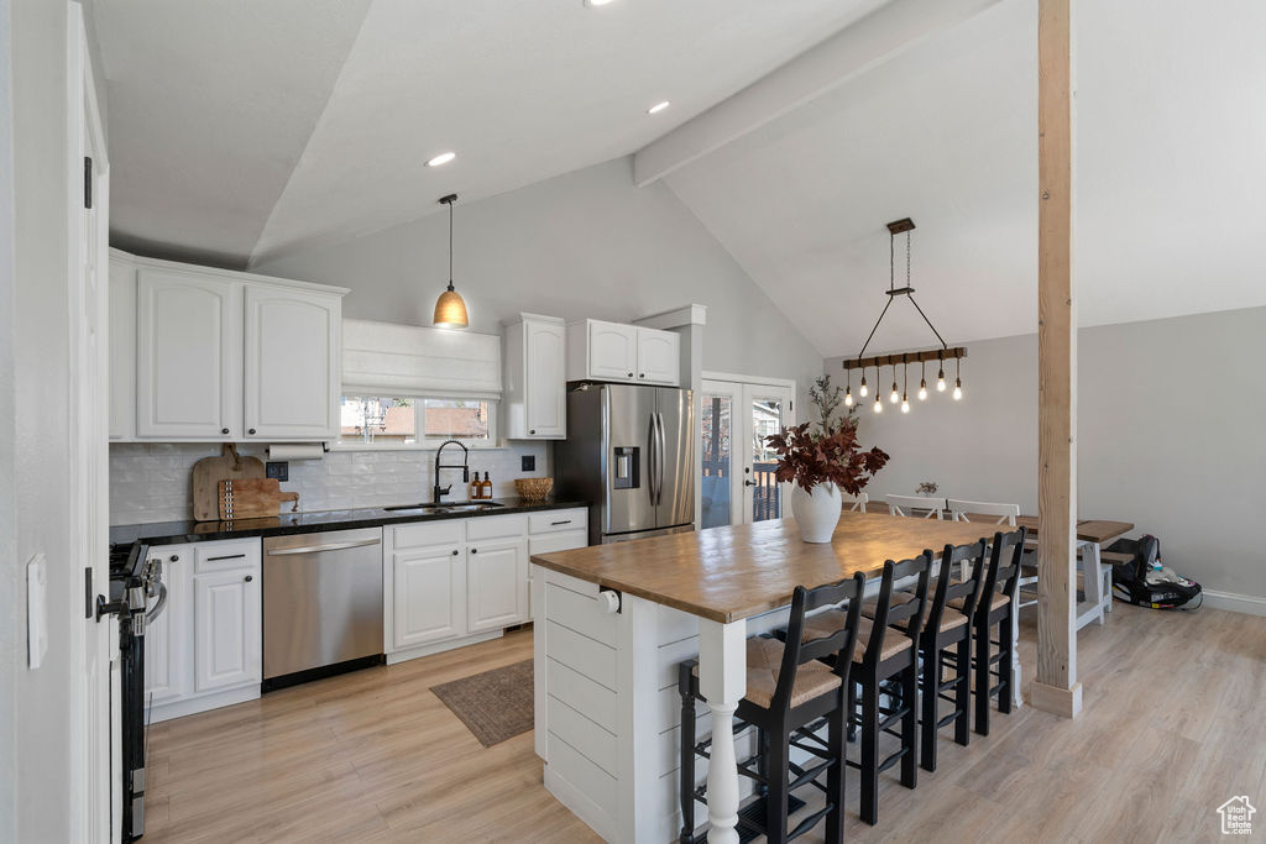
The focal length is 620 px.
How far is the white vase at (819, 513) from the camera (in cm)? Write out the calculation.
Edge pixels: (823, 482), (823, 543)
Physical size ~ 27.0 cm
Size in pixels = 543 - 482 = 61 px
Depth = focal length * physical size / size in pixels = 620 * 27.0 / 61 = 274.4 cm
